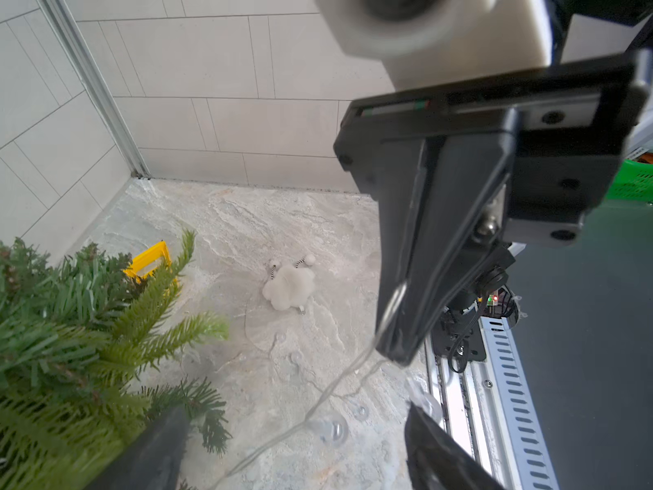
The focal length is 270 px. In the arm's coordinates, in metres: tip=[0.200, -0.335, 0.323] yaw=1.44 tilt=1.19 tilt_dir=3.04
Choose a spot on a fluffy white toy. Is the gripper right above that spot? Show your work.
Fluffy white toy: at (291, 283)
Going straight down, the gripper lands at: (313, 484)
Gap right in the picture ~ -0.027 m
Gap up in the picture ~ 0.266 m
Picture right, in the arm's axes = (cos(yaw), sin(yaw)) = (cos(1.44), sin(1.44)) = (0.130, 0.991)
Picture up, in the arm's axes = (-sin(yaw), cos(yaw)) = (-0.991, 0.130)
Move = gap right * picture right + gap up * picture up = -0.027 * (0.130, 0.991) + 0.266 * (-0.991, 0.130) = (-0.267, 0.008) m
Goal = tip + move = (0.200, -0.335) + (-0.267, 0.008) = (-0.067, -0.327) m
Distance to move = sqrt((-0.267)**2 + 0.008**2) = 0.267 m
Lined up (within 0.02 m)? 0.267 >= 0.02, so no
